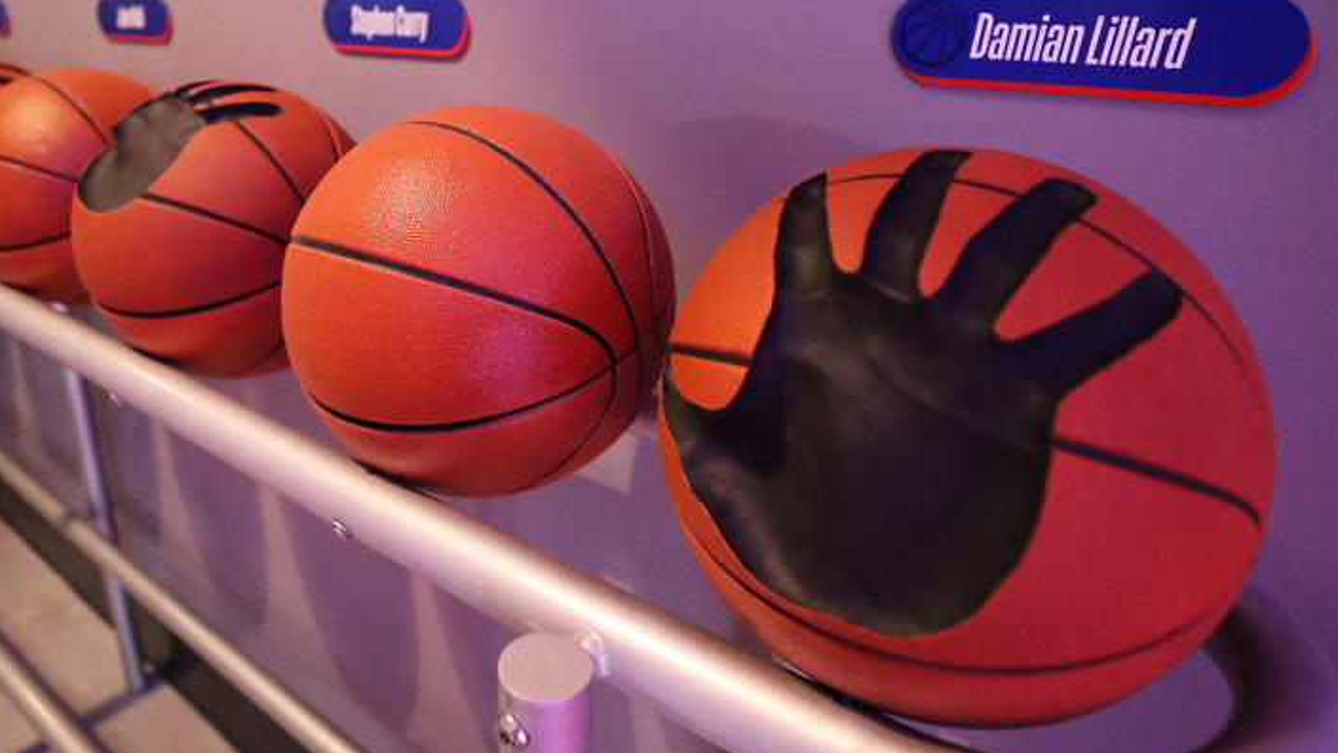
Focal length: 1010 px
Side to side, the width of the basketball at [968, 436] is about 23.1 centimeters.
